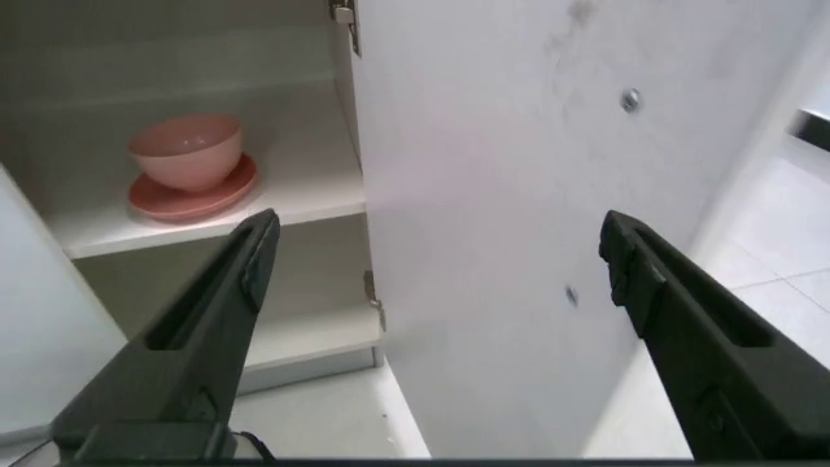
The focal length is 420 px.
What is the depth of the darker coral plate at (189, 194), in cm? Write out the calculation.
Physical span ≈ 15.4 cm
Endpoints: (131, 206), (256, 181)
Apparent span = √((256 - 131)² + (206 - 181)²) = 127 px
Depth = focal length · physical span / apparent span = 420 · 15.4 / 127 = 50.9 cm
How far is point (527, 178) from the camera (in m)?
0.208
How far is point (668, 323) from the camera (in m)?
0.092
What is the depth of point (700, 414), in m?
0.080
